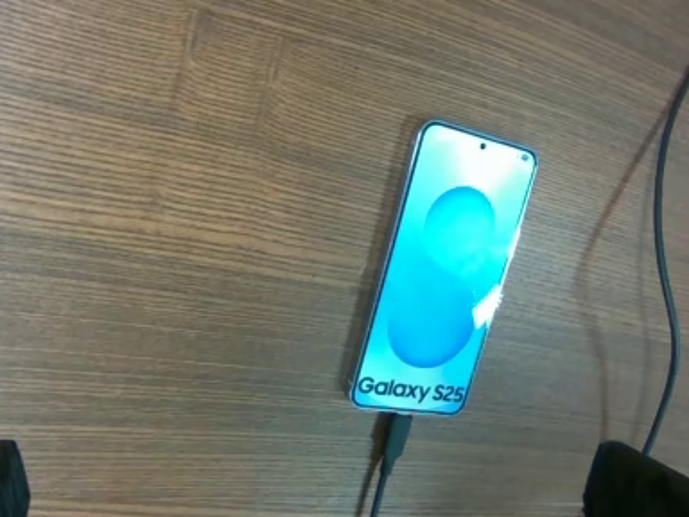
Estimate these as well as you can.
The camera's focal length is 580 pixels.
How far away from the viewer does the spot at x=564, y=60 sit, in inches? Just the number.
12.0
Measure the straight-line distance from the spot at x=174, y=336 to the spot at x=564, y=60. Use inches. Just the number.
9.4
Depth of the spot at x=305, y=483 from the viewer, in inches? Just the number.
11.8
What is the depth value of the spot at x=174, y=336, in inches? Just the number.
10.1
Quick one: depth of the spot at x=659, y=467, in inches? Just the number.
3.2
